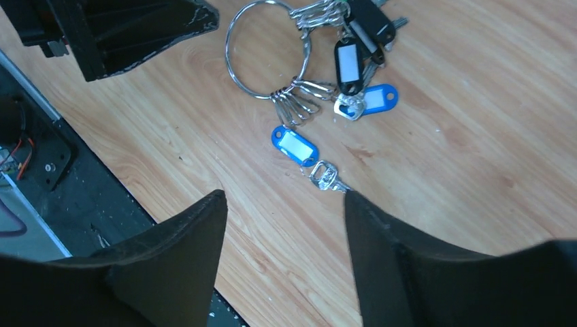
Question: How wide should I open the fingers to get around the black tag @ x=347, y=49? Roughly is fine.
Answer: 2 cm

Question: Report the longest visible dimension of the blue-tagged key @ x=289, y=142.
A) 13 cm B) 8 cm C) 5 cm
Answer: C) 5 cm

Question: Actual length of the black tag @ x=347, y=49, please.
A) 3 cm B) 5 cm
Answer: B) 5 cm

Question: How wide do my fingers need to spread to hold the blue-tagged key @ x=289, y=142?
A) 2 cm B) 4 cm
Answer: A) 2 cm

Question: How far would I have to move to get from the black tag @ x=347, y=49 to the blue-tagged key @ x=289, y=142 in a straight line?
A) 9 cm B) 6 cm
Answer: A) 9 cm

